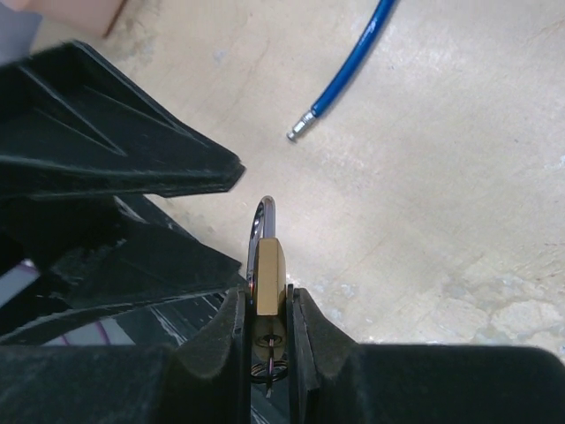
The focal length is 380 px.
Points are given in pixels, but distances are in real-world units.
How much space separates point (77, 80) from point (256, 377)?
127mm

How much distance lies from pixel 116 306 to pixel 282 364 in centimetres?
8.3

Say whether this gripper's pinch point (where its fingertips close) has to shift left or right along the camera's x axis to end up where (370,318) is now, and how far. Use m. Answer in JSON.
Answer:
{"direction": "right", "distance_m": 0.079}

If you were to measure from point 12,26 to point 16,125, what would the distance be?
60.6 cm

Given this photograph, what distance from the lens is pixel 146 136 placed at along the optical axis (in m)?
0.133

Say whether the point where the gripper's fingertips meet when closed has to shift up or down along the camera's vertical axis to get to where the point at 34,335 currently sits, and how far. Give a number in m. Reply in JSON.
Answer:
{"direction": "down", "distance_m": 0.025}

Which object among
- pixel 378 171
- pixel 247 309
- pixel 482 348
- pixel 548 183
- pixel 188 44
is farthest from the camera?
pixel 188 44

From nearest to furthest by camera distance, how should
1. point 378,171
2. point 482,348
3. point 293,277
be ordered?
1. point 482,348
2. point 378,171
3. point 293,277

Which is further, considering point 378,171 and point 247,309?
point 378,171

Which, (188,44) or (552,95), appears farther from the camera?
(188,44)

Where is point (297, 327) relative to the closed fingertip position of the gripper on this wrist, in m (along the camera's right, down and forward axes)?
(0.008, 0.001, -0.052)

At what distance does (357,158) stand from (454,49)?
0.116m

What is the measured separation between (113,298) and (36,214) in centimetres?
4.8

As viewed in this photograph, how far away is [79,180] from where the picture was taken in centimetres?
11.8

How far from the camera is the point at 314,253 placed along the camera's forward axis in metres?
0.354

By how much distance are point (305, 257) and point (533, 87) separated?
22.6 centimetres

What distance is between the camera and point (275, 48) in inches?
15.25

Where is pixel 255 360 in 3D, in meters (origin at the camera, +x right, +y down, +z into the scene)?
(-0.009, 0.049, 0.125)

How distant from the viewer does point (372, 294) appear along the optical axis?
12.97 inches

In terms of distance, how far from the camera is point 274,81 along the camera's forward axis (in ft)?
1.262

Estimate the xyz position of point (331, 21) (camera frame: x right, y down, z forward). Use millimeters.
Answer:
(46, -179, 363)

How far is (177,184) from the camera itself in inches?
4.88

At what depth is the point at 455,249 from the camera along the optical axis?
304mm

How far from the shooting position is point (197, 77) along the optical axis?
1.405ft

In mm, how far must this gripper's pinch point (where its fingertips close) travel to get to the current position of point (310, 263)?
211

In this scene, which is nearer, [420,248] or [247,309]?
[247,309]

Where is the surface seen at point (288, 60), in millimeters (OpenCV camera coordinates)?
(5, -150, 380)
